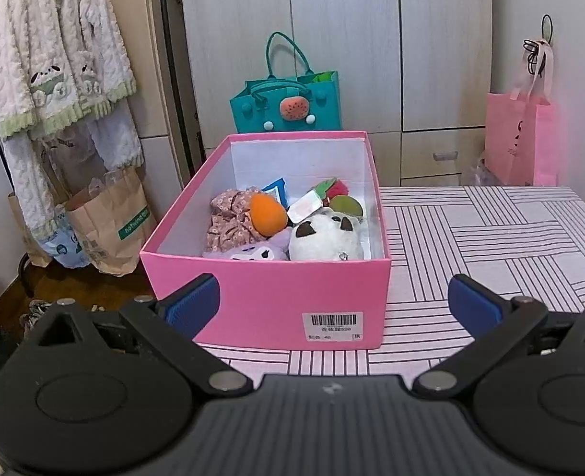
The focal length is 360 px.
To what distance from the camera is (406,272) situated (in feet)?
1.305

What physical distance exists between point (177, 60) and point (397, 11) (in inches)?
29.59

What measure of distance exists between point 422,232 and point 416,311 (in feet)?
0.473

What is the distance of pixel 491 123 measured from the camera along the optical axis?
94.9cm

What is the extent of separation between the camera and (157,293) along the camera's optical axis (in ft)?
0.996

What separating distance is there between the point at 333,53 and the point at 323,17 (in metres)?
0.125

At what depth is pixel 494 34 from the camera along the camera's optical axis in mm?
983

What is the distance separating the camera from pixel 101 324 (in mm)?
86

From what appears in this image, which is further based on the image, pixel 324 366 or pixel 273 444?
pixel 324 366

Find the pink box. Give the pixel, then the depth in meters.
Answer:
[267, 300], 0.286 meters

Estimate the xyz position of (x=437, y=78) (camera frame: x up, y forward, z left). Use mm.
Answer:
(537, 1061, -489)

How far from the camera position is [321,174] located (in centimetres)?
52.1

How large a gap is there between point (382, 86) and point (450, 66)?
10.05 inches

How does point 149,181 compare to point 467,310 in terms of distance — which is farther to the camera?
point 149,181

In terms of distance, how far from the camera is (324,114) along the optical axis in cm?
95.9

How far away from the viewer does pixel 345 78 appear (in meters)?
1.076

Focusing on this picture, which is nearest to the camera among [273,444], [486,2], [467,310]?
[273,444]

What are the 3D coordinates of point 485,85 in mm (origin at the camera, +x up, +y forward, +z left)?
(537, 1060, -688)
